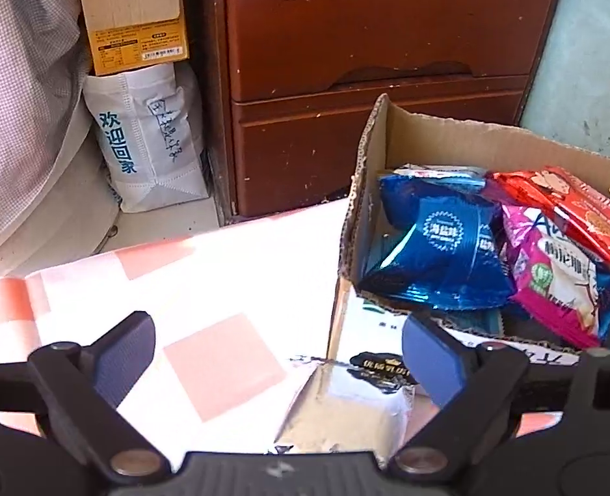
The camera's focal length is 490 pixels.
What is the distance between the point at column 426, row 357 and the point at column 109, row 146, measured point to point (cm)? Number only.
Answer: 63.4
Let me know the depth of the point at column 426, row 357. Measure in cm. Number only.
Answer: 12.4
Is it the point at column 326, row 120 or the point at column 316, row 200 that's farther from the camera?
Answer: point at column 316, row 200
How far does the camera sit from the point at column 372, row 46 (cm)? Number only.
Answer: 50.5
Any idea how far the point at column 316, row 200 is from the point at column 281, row 77 (cm)? Number only.
Answer: 20.6
